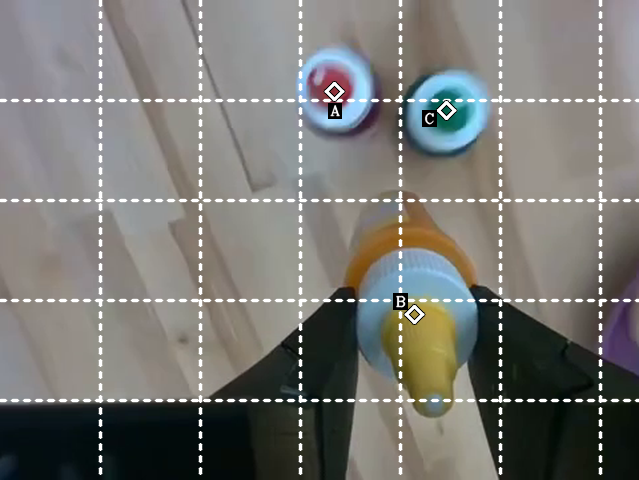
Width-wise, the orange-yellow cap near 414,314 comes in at 12 mm.
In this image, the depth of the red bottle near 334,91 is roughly 151 mm.
